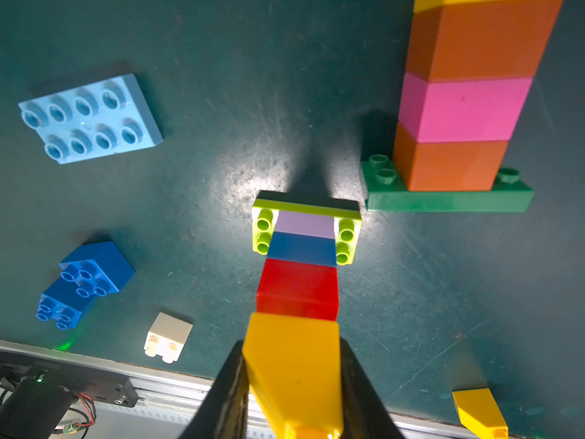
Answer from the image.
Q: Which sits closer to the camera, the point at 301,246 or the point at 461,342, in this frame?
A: The point at 301,246
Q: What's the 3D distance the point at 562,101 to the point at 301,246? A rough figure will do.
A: 13 cm
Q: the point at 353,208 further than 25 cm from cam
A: No
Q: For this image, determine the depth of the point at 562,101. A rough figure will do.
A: 11 cm
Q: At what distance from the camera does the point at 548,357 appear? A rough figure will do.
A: 20 cm
